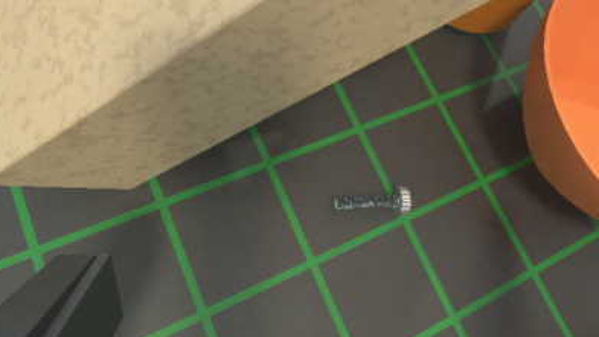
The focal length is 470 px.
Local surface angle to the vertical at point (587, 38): 33°
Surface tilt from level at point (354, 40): 90°
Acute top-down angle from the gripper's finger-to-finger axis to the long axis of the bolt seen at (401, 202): 7°
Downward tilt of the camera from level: 70°
